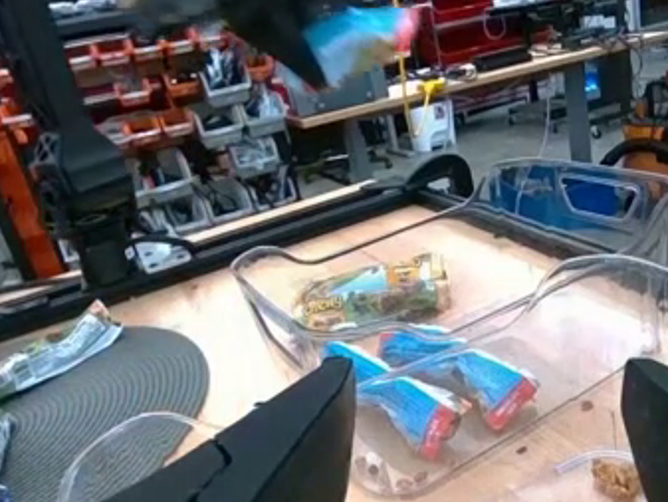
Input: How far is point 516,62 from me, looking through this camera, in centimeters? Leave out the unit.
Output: 258.2
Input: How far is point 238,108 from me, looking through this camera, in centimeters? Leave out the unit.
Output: 223.1
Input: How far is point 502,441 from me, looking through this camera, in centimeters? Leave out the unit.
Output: 34.9
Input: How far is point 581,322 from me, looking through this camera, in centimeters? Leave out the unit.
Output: 43.8
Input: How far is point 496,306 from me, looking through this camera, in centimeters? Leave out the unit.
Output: 49.8
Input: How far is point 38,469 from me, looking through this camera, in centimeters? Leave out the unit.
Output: 44.5
